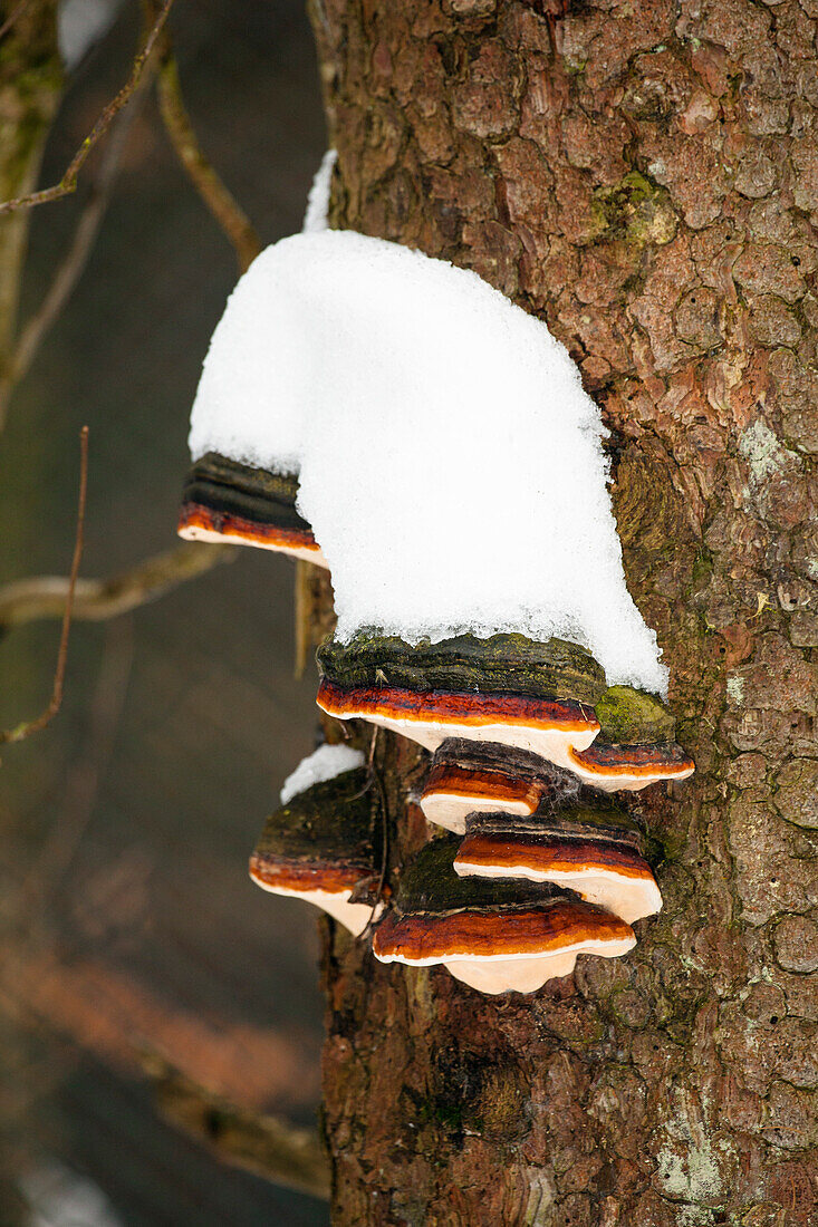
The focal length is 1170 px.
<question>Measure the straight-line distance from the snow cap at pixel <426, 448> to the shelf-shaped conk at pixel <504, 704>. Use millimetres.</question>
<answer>roughly 135 mm</answer>
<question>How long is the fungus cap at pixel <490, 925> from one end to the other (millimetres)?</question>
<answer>Roughly 111 mm at its longest.</answer>
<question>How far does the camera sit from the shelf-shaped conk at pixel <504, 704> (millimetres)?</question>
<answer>That's 480 mm.</answer>
